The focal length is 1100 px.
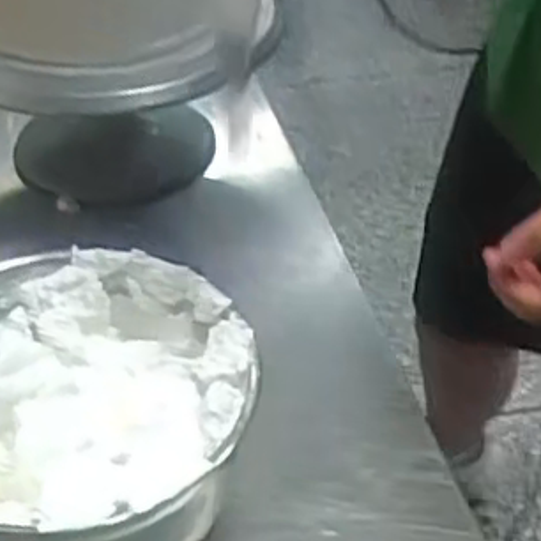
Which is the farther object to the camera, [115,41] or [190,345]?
[115,41]

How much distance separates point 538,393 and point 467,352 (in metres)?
0.501

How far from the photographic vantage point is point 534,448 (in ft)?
5.422

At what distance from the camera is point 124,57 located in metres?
0.828

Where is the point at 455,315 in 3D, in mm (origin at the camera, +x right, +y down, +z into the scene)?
(206, 50, 1238)

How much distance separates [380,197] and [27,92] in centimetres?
135.9

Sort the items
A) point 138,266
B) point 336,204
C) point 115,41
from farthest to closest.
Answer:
point 336,204 > point 115,41 > point 138,266

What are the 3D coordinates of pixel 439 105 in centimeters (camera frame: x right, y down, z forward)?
(34.5, -33.8, 223.7)

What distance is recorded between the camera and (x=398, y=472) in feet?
2.254

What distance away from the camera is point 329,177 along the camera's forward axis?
207.4 cm

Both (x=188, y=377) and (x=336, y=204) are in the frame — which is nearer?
(x=188, y=377)

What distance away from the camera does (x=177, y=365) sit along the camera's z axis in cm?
62.0

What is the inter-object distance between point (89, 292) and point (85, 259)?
2.2cm

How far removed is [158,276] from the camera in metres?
0.645

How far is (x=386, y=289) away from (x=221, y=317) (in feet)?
4.338

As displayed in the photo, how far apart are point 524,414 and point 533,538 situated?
209mm

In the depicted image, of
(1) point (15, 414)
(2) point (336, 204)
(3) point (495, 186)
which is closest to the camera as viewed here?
(1) point (15, 414)

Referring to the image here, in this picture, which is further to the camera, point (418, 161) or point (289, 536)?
point (418, 161)

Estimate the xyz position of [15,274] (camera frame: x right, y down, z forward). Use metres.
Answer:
(-0.151, 0.003, 0.647)

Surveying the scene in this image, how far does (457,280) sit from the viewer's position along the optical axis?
122.0 cm

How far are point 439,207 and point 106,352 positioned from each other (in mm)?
618

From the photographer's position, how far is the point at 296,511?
0.663 metres

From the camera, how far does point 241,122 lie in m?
0.935
